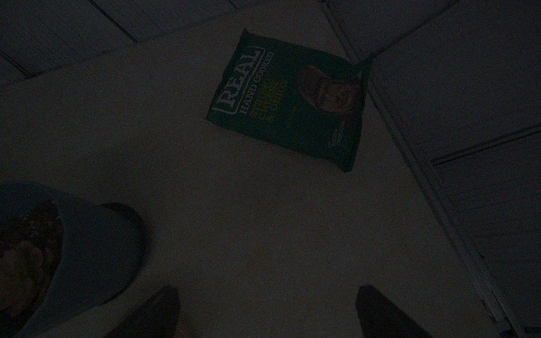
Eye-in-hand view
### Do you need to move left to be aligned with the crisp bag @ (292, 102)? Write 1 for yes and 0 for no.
0

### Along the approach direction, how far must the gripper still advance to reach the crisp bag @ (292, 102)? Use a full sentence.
Moving straight along its axis, the tool tip reaches the level of the crisp bag @ (292, 102) after 25.3 cm.

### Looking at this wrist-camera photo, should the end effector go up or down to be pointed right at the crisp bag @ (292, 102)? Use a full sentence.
For the fingers to point right at the crisp bag @ (292, 102), the wrist-cam view says move up.

